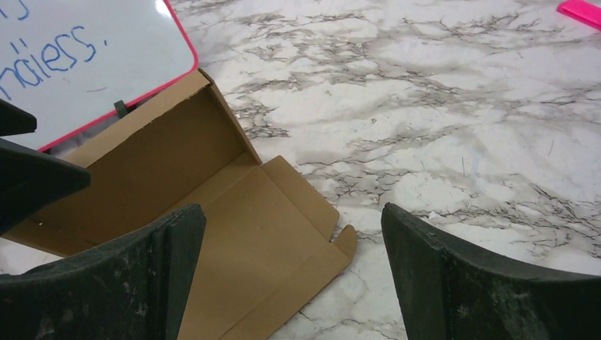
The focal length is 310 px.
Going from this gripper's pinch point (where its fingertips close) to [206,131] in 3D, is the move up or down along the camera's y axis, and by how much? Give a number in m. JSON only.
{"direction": "up", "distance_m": 0.061}

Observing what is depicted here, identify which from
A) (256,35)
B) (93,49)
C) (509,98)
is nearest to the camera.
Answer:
(509,98)

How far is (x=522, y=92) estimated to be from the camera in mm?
340

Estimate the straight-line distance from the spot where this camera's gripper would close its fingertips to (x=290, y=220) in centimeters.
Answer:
17.5

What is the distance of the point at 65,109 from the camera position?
1.465 feet

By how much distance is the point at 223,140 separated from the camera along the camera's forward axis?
34.4 cm

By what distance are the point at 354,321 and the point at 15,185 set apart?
0.247 metres

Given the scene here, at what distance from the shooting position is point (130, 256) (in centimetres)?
8.7

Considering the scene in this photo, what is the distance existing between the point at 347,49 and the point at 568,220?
334 millimetres

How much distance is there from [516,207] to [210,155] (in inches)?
12.23

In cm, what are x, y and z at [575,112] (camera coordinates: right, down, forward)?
(28.0, -6.1, 31.3)

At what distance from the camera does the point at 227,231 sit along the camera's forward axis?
330 mm

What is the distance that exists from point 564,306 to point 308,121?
35.5cm

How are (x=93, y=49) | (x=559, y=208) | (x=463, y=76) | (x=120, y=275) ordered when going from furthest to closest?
(x=93, y=49) → (x=463, y=76) → (x=559, y=208) → (x=120, y=275)

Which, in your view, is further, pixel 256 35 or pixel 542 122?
pixel 256 35

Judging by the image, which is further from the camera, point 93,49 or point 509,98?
point 93,49

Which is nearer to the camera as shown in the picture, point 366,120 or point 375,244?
point 375,244

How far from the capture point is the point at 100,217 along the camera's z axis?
0.993ft

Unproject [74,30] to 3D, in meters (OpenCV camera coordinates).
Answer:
(-0.321, -0.199, 0.429)

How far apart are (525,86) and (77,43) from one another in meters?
0.585

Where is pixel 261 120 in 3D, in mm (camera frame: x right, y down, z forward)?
(-54, -68, 412)

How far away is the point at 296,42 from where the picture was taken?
19.33 inches

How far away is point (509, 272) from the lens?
0.066 meters

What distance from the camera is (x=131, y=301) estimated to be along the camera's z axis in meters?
0.087

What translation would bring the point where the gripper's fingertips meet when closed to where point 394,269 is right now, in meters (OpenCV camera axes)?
(0.044, 0.022, -0.020)

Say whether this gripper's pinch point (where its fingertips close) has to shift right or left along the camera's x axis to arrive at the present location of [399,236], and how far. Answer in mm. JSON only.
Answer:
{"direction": "right", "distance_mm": 44}

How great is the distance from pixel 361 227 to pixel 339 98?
0.589 feet
